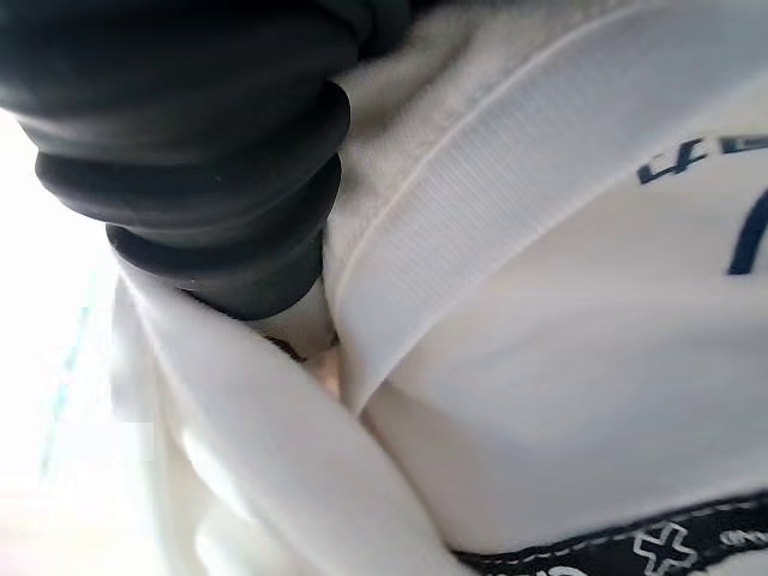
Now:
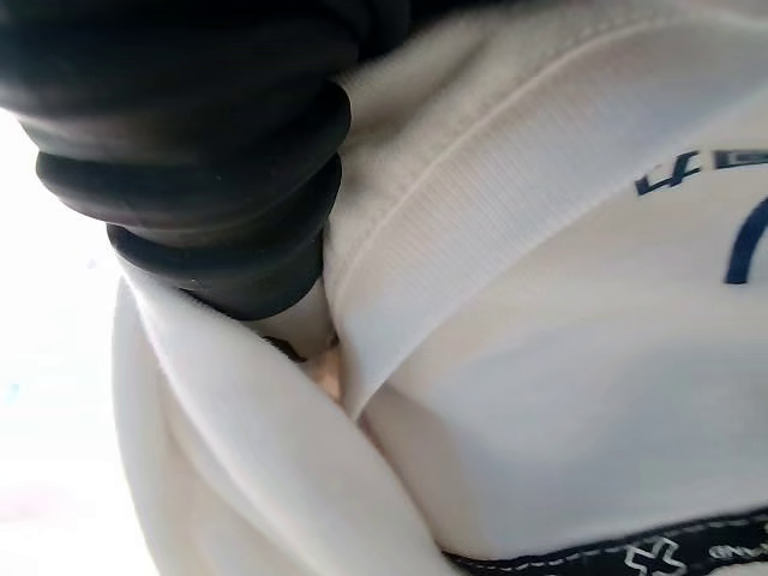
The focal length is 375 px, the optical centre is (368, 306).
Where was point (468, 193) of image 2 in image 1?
moved
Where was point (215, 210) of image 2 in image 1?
on the gripper
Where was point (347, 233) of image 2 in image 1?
moved
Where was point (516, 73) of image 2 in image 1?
moved
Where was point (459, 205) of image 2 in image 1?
moved
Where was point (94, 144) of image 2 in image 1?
on the gripper
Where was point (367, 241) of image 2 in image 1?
moved
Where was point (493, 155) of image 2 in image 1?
moved
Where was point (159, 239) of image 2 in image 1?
on the gripper
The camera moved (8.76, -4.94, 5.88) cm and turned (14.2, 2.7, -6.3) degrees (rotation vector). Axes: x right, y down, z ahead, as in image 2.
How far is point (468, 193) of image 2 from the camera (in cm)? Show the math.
In image 1: it moved, so can't triangulate
Depth ≈ 7.1 cm
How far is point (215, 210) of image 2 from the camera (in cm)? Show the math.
In image 1: it moves with the camera, so can't triangulate
Depth ≈ 5.9 cm
